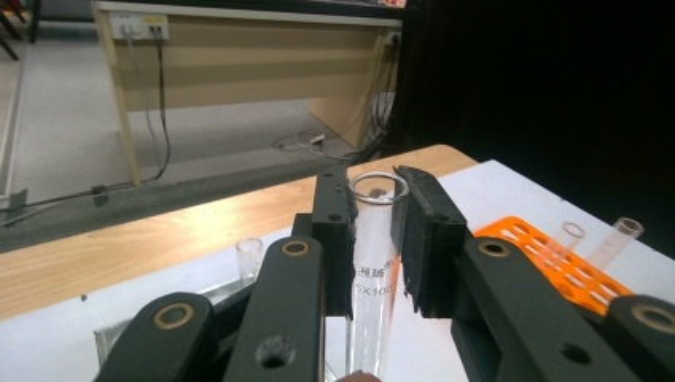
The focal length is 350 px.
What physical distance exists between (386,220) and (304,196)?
38.4 cm

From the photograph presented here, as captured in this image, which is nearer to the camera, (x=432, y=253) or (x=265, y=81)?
(x=432, y=253)

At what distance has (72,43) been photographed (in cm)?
297.2

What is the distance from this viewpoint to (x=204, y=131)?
1.972m

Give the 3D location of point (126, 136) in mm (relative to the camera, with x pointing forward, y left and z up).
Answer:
(1386, 850, 222)

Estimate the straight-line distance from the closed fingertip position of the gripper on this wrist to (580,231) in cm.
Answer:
22.5

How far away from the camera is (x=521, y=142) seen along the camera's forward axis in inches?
46.35

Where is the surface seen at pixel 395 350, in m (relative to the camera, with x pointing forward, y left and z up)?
(0.281, -0.048, -0.131)

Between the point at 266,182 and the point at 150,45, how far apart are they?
0.714 metres

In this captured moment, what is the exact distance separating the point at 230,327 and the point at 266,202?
0.386 metres

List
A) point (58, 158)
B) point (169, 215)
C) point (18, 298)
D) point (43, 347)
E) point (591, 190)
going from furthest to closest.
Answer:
point (58, 158), point (591, 190), point (169, 215), point (18, 298), point (43, 347)

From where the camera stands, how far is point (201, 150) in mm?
1792

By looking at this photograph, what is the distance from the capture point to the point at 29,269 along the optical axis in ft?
1.032

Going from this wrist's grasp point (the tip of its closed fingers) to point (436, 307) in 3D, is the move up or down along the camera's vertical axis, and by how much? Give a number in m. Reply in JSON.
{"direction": "down", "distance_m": 0.026}

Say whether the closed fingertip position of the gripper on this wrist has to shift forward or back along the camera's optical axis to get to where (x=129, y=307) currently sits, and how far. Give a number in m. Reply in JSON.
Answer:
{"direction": "forward", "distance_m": 0.165}

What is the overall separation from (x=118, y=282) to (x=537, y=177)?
1205 mm

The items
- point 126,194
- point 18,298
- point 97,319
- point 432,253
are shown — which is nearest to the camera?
point 432,253

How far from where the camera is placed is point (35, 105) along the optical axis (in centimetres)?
197.0

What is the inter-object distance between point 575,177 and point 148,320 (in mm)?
1243

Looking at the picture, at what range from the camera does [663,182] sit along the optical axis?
2.858 ft

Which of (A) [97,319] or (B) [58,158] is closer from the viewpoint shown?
(A) [97,319]

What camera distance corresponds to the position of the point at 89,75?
2.447m

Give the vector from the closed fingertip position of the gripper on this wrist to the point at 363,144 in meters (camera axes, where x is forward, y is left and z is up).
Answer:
(1.861, -0.141, 0.270)

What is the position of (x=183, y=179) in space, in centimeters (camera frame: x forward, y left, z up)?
(156.5, 69.6, 5.5)

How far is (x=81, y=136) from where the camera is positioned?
1761 mm

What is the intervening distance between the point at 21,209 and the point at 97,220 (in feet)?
0.917
